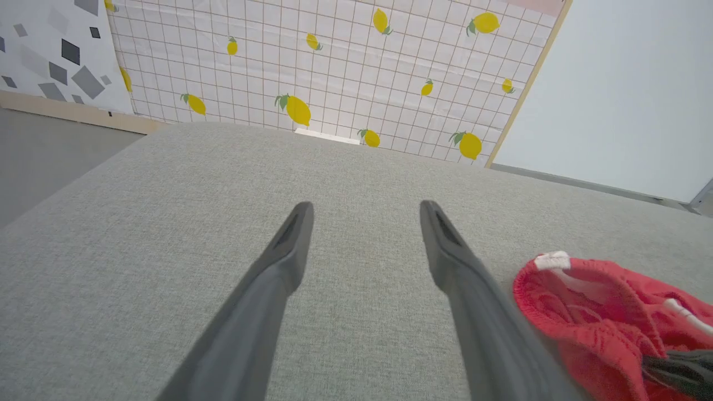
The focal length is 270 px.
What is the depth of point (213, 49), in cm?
80.3
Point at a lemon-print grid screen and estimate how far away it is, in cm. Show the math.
Position in the image: (334, 67)
Opposite edges: (131, 82), (528, 82)
Size in the image = 528 - 131 = 397 px
Actual size ≈ 125.3 cm
Depth = focal length · actual size / size in the image = 270 · 125.3 / 397 = 85.2 cm
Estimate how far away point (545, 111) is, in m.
1.006
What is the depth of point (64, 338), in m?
0.152
